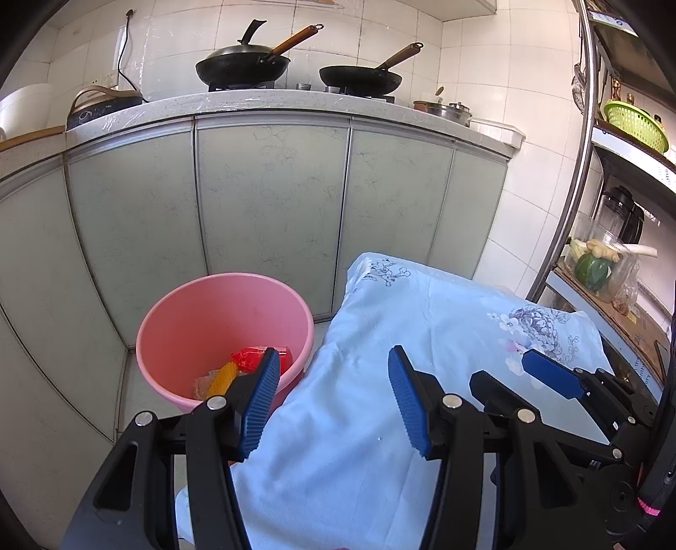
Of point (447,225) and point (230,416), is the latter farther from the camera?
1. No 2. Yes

1.

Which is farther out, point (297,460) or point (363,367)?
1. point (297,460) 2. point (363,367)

2.

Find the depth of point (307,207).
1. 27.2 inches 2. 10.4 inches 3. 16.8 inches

1.

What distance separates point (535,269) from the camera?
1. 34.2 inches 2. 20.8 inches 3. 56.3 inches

1.

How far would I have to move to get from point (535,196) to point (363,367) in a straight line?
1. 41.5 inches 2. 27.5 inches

1.

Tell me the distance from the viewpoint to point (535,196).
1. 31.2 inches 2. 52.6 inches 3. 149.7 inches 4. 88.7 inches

1.

